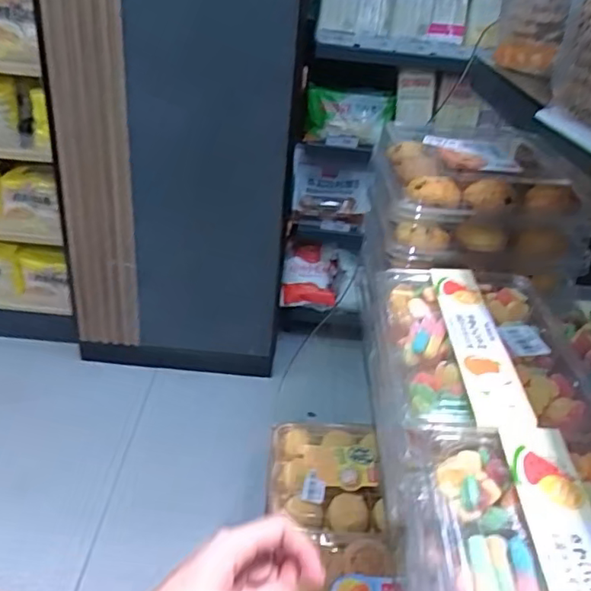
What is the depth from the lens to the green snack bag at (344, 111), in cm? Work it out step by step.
Edge pixels: (307, 108), (392, 118)
True size parallel to the image plane ≈ 25.7 cm
Size in the image = √((392 − 307)² + (118 − 108)²) = 86 px
Focal length ≈ 590 px
Distance from the camera = focal length × true size ÷ size in the image = 590 × 25.7 ÷ 86 = 176.3 cm
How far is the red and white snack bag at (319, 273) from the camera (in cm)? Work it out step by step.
Edge pixels: (281, 282), (357, 282)
True size parallel to the image plane ≈ 25.8 cm
Size in the image = 357 − 281 = 76 px
Distance from the camera = focal length × true size ÷ size in the image = 590 × 25.8 ÷ 76 = 200.3 cm
